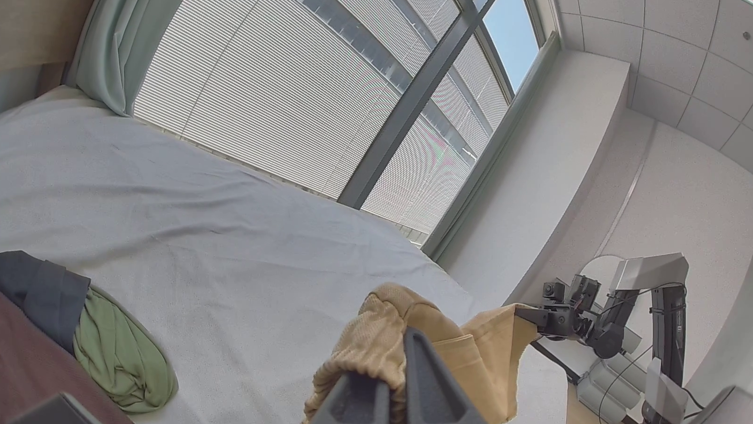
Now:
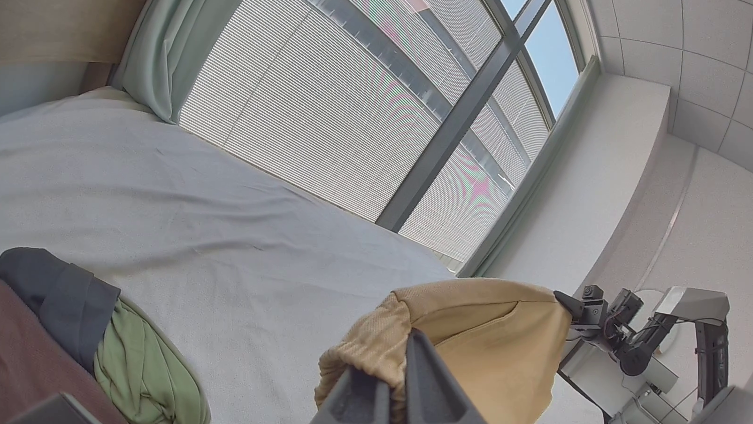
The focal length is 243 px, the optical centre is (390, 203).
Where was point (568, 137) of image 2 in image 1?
[527, 110]
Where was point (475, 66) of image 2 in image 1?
[437, 40]
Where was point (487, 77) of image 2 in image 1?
[445, 52]
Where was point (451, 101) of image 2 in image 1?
[413, 76]
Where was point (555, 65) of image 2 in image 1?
[515, 41]
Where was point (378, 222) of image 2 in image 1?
[340, 199]
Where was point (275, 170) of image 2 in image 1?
[233, 155]
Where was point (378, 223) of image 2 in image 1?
[340, 200]
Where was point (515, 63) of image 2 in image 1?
[473, 38]
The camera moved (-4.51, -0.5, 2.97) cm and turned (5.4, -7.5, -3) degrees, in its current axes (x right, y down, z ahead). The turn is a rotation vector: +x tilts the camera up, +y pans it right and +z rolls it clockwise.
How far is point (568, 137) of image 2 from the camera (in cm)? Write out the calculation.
Match in image 1: (527, 110)
Lens distortion: too large to triangulate
Depth by eye ≈ 200.7 cm
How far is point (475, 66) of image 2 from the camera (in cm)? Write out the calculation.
Match in image 1: (437, 40)
Lens distortion: too large to triangulate
Depth by eye ≈ 150.1 cm
